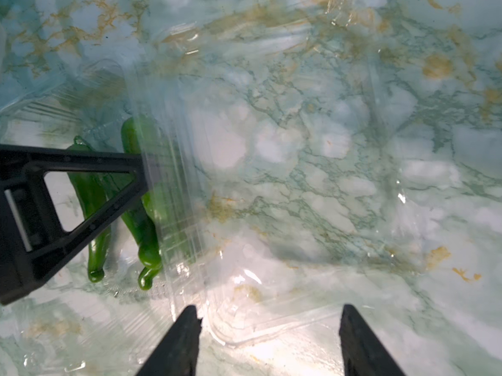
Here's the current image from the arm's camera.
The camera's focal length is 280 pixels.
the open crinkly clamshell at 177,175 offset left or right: 6.3 cm to the left
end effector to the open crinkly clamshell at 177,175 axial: 12.1 cm
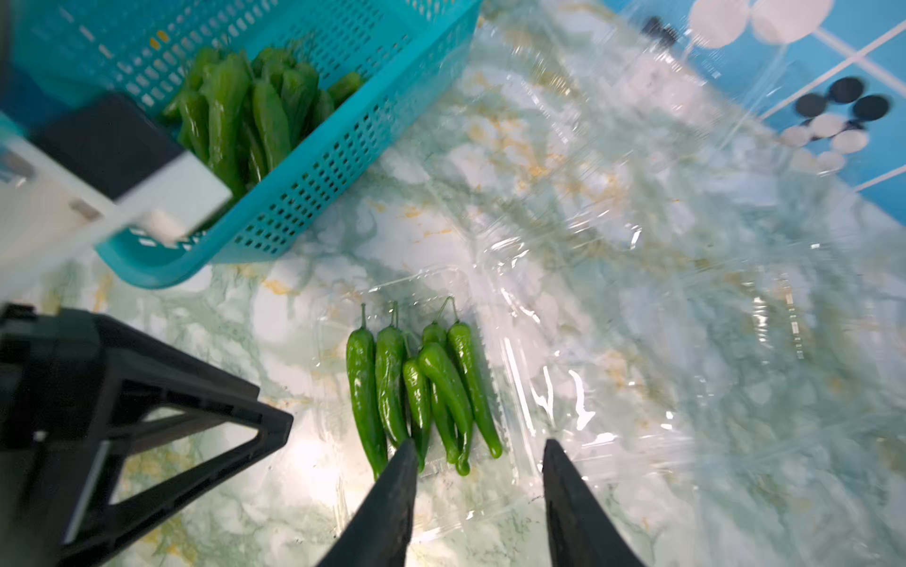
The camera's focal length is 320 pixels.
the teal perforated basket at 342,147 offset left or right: 10.1 cm to the left
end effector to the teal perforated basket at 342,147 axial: 20.4 cm
